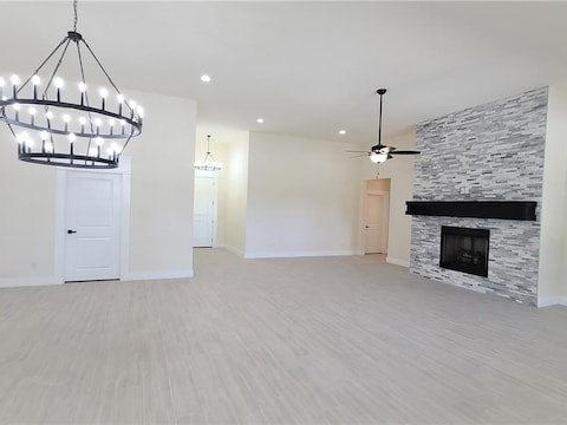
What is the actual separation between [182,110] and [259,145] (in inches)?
119

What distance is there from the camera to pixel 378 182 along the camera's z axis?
1075cm

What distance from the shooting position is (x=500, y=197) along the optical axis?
18.9ft

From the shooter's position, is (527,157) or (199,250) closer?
(527,157)

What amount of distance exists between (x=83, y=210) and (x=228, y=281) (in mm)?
2823

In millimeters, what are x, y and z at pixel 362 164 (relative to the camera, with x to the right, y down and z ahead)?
(2339, -1443, 10124)

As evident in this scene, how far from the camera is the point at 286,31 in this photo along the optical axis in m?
3.62

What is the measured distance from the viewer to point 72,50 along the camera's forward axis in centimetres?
414

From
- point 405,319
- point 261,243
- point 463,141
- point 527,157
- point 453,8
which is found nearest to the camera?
point 453,8

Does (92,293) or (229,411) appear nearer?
(229,411)

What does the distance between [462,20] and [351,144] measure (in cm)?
664

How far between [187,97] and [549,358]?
6.23 meters

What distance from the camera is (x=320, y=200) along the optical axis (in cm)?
963

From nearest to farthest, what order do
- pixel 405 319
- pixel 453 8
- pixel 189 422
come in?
pixel 189 422 < pixel 453 8 < pixel 405 319

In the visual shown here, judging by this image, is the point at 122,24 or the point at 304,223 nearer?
the point at 122,24

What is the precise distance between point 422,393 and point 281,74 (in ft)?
13.8

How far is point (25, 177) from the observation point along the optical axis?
506 cm

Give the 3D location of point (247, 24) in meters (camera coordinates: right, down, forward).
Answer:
(-0.39, -1.99, 3.48)

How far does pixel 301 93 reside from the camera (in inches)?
222

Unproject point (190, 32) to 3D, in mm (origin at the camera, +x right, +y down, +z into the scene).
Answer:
(-1045, -2015, 3648)

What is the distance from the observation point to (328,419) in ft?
7.36

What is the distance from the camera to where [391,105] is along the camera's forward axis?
6.16 m

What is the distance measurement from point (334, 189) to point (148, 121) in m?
5.67
